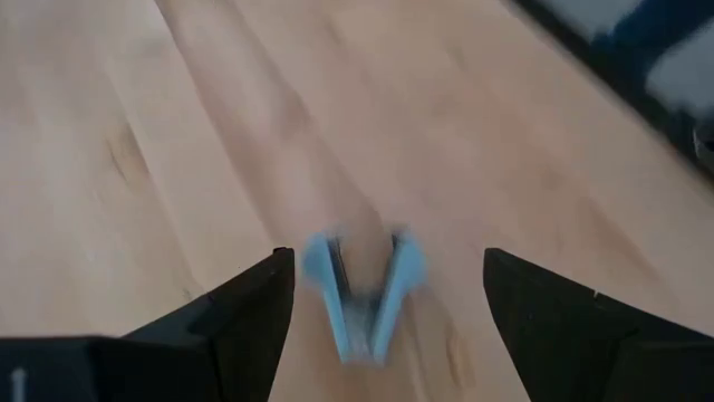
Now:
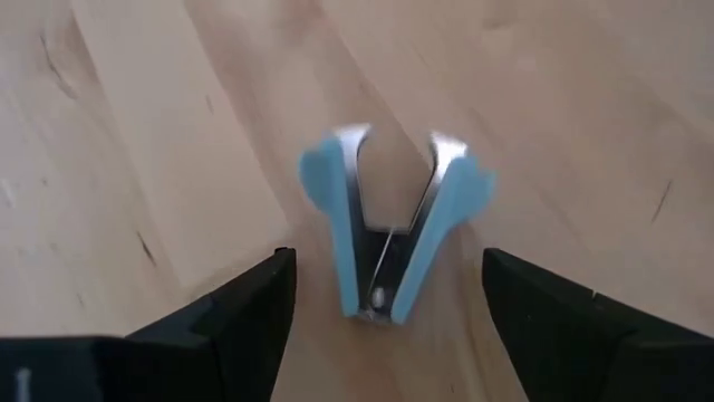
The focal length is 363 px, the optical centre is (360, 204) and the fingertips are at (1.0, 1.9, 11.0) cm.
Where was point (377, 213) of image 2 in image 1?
[358, 283]
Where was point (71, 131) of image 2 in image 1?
[131, 211]
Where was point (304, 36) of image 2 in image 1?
[294, 131]
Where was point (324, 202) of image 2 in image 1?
[317, 279]
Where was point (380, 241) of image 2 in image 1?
[360, 305]
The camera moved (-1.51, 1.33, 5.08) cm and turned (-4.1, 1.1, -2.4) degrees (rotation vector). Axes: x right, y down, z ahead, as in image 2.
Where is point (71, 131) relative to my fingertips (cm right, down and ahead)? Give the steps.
Same point in image 1: (131, 211)
Lens distortion: small
Corrected for the turn = (131, 211) rotated by (4.1, -1.1, 2.4) degrees = (121, 175)
Disparity in x = 121 − 71 = 50 px
Pixels from centre = 121 − 360 = -239 px
Depth = (focal length × move right − pixels from centre × move ahead) ÷ disparity = (363 × (-1.51) − (-239) × 5.08) ÷ 50 = (-548.13 − (-1214.12)) ÷ 50 = 665.99 ÷ 50 = 13.3 cm
Right of the camera = (x − centre x) × depth ÷ focal length = (71 − 360) × 13.3 ÷ 363 = -10.6 cm
Down from the camera = (y − centre y) × depth ÷ focal length = (131 − 204) × 13.3 ÷ 363 = -2.7 cm
From the fingertips = (right, down, depth) − fingertips = (-10.6, -2.7, 13.3) − (1.0, 1.9, 11.0) = (-11.6, -4.6, 2.3) cm
Between the fingers? no
